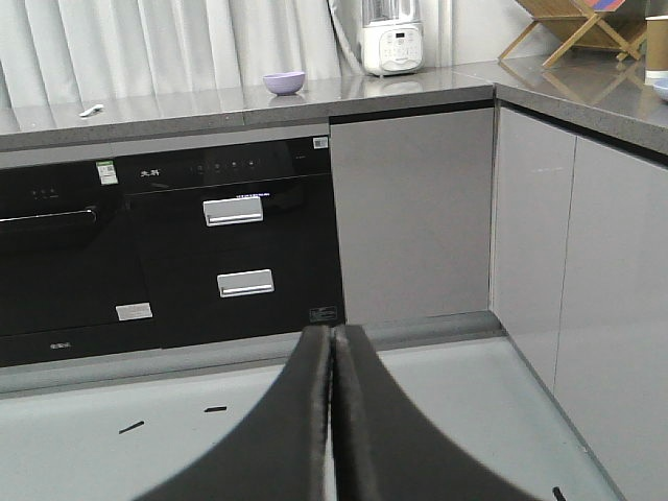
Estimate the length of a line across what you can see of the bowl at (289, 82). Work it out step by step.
Physical size ≈ 11.3 cm
Opposite edges: (266, 86), (303, 81)
Apparent size = √((303 − 266)² + (86 − 81)²) = 37 px
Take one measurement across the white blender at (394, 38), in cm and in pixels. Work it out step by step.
Physical size ≈ 20.7 cm
Opposite edges: (362, 38), (422, 38)
Apparent size = 422 − 362 = 60 px
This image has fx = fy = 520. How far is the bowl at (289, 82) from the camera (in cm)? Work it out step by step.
Distance = focal length × physical size ÷ apparent size = 520 × 11.3 ÷ 37 = 158.8 cm
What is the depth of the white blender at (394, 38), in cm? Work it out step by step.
Distance = focal length × physical size ÷ apparent size = 520 × 20.7 ÷ 60 = 179.4 cm
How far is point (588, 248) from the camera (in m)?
1.050
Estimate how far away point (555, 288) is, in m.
1.218
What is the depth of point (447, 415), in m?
1.401
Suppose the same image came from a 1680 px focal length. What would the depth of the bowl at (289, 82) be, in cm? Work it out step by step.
Distance = focal length × physical size ÷ apparent size = 1680 × 11.3 ÷ 37 = 513.1 cm
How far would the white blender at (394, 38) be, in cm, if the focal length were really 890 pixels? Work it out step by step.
Distance = focal length × physical size ÷ apparent size = 890 × 20.7 ÷ 60 = 307.1 cm
